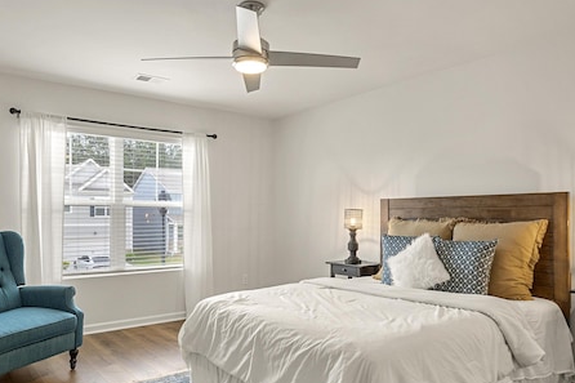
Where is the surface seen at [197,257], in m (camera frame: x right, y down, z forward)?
(-1.08, 0.79, 5.19)

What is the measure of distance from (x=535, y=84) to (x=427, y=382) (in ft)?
8.82

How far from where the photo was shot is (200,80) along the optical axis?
444 centimetres

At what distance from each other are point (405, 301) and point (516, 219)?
1331 millimetres

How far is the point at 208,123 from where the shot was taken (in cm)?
553

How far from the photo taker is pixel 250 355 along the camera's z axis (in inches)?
93.0

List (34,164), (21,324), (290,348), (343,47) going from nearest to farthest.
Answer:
1. (290,348)
2. (21,324)
3. (343,47)
4. (34,164)

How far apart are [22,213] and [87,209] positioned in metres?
0.64

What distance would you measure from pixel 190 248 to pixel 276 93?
2.06 m

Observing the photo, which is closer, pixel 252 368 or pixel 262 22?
pixel 252 368

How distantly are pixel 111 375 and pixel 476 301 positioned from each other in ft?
8.87

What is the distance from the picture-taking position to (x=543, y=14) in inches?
122

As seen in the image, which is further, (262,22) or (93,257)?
(93,257)

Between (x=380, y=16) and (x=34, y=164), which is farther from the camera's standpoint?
(x=34, y=164)

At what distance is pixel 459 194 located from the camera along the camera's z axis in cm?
400

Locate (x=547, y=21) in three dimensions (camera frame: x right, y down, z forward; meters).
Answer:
(1.77, -1.15, 3.19)

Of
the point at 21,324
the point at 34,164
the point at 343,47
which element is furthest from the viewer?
the point at 34,164

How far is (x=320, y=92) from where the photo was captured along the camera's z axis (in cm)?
487

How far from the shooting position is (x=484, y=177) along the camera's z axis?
3857mm

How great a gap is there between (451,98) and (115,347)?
12.7ft

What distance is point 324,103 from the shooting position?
5354mm

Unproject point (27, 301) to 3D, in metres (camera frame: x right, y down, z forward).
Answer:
(-2.19, 0.92, 3.56)

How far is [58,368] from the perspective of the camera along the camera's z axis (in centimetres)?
343
